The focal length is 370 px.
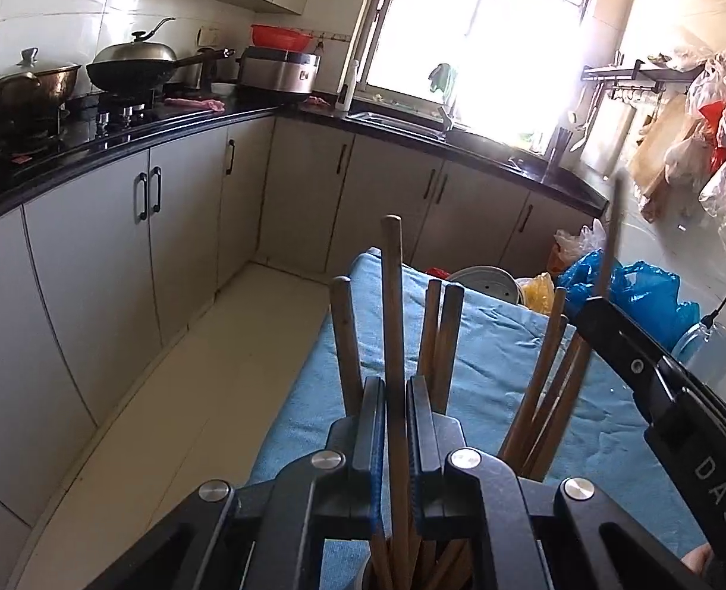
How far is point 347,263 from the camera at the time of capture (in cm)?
167.5

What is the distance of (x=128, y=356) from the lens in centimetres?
93.3

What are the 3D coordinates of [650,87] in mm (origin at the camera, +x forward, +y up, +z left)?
(914, 820, -1095)

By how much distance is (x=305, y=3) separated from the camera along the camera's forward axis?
1.511m

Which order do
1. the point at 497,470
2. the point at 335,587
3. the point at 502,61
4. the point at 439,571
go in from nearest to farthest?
the point at 497,470 < the point at 439,571 < the point at 335,587 < the point at 502,61

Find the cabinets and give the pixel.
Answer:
(72,251)

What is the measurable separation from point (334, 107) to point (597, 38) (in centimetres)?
144.3

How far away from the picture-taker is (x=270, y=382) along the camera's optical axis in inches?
47.35

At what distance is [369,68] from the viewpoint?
174.2 cm

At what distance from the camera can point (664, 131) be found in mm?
780

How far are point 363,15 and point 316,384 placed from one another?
6.519 ft

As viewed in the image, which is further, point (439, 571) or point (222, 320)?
point (222, 320)

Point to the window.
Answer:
(482, 13)

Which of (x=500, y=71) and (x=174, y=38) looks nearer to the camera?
(x=174, y=38)

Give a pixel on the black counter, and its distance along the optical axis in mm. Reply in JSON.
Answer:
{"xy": [119, 144], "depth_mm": 649}

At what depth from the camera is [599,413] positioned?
1.289ft

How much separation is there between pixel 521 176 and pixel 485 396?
1189 mm

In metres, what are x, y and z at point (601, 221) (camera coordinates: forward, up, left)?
(1.246, 0.304, -0.971)

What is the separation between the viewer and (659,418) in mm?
63

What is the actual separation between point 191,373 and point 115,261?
51.0 cm

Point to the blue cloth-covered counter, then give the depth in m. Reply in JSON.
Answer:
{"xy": [482, 364], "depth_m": 0.430}

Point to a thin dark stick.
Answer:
[613,228]
